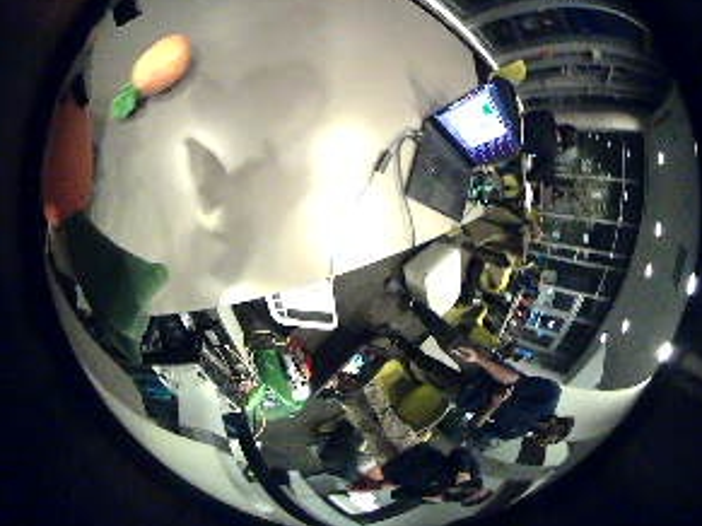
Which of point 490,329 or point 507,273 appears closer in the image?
point 507,273

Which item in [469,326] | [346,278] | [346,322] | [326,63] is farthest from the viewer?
[469,326]

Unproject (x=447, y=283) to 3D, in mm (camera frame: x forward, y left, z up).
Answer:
(1483, -827, -218)

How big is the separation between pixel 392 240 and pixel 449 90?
0.621 metres

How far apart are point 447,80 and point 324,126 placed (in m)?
0.581

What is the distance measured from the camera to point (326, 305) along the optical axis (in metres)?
1.147

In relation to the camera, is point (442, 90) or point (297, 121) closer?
point (297, 121)

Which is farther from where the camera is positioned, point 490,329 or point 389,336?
point 490,329

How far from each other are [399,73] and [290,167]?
0.413 metres

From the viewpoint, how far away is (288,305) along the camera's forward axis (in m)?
1.047

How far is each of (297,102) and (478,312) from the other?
9.460 feet

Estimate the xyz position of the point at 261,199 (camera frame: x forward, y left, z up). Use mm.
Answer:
(290, 161, 104)

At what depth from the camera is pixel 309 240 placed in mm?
367

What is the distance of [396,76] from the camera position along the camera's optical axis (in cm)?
29.9

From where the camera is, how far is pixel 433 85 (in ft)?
1.179

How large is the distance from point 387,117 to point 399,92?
0.320 feet

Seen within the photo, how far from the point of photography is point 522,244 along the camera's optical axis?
1014mm

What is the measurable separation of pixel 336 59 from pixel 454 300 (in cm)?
198.1

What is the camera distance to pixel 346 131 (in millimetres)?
310

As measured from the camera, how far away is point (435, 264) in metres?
1.343

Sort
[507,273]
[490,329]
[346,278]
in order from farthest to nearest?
1. [490,329]
2. [507,273]
3. [346,278]

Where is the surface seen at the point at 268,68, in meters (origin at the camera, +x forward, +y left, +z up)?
(0.186, 0.169, 0.332)

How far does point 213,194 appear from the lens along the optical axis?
0.810ft
